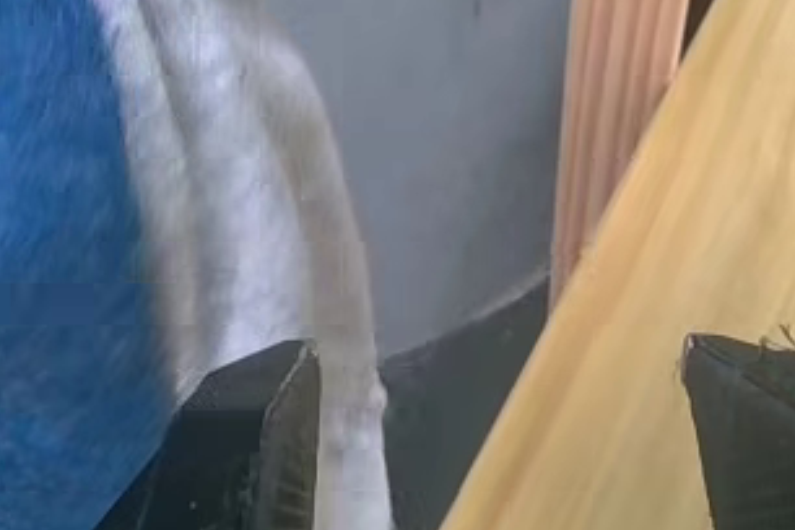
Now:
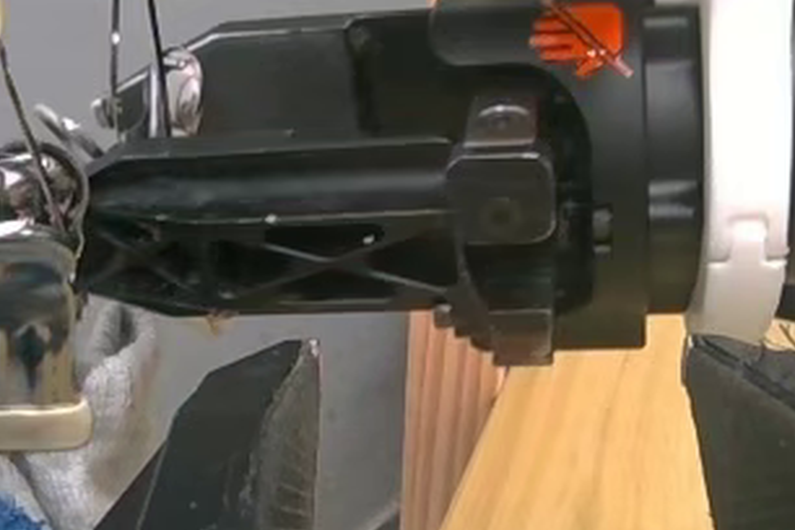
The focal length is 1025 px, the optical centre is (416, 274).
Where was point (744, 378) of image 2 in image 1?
on the gripper
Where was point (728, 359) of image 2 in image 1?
on the gripper
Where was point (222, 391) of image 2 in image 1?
on the gripper
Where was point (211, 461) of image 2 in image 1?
on the gripper
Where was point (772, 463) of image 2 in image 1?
on the gripper
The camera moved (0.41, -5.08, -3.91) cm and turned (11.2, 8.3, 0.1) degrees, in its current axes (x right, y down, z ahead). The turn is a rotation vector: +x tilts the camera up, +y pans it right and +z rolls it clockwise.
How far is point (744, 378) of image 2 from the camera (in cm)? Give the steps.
Match in image 1: it moves with the camera, so can't triangulate
Depth by eye: about 8.9 cm
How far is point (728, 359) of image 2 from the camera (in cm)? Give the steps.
Match in image 1: it moves with the camera, so can't triangulate
Depth by eye: about 9.4 cm
